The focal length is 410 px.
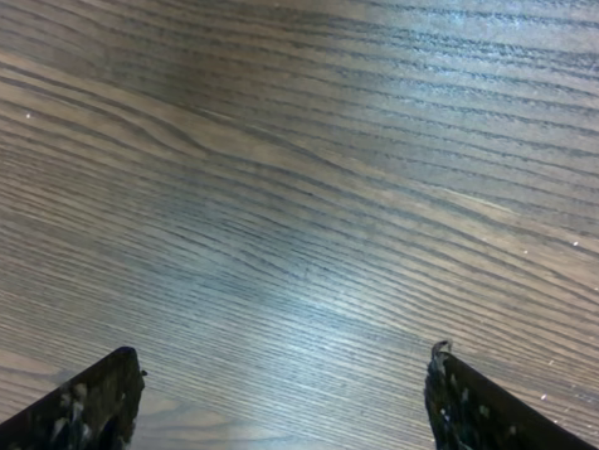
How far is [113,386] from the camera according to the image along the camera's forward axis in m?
0.080

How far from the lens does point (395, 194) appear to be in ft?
0.552

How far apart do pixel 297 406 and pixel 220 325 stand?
0.215 feet

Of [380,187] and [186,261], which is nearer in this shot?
[380,187]

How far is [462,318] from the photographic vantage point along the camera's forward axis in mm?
192

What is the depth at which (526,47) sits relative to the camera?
0.468 ft

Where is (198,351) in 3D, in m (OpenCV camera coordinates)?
(-0.053, 0.065, 0.211)

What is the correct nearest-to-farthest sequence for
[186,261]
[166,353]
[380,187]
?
[380,187] < [186,261] < [166,353]

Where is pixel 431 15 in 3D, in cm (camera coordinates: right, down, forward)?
(4.5, -7.1, 14.0)

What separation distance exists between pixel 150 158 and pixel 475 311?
0.523ft

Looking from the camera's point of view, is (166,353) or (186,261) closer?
(186,261)

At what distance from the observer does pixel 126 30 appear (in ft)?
0.484

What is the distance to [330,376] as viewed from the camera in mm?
212

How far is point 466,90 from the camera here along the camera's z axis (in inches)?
5.90

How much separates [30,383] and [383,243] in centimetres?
21.5

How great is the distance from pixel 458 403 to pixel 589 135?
0.127m

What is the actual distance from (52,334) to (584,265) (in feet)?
0.849

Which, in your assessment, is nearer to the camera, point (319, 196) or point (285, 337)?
point (319, 196)

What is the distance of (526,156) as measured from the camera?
15.9 centimetres

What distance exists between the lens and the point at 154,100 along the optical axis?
15.8cm

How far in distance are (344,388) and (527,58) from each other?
170 mm

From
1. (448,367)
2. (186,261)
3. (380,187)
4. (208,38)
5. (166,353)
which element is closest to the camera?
(448,367)

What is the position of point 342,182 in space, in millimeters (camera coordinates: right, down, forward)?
(18, -17, 167)
